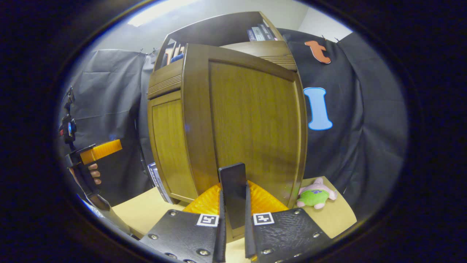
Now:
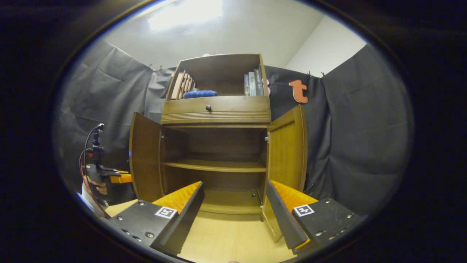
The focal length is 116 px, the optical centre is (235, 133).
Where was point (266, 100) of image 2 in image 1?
[282, 45]
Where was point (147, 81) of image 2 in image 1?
[140, 65]
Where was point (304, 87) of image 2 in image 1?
[323, 48]
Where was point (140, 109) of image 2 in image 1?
[136, 92]
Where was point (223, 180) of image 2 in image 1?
hidden
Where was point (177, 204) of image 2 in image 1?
on the gripper
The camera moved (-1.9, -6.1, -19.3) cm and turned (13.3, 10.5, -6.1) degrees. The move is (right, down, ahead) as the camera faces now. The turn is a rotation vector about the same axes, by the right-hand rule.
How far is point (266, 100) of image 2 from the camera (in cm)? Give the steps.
Match in image 1: (282, 45)
Lens distortion: too large to triangulate
Depth by eye: about 52.1 cm
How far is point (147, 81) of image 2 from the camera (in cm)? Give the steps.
Match in image 1: (140, 65)
Lens distortion: too large to triangulate
Depth by eye: about 75.4 cm
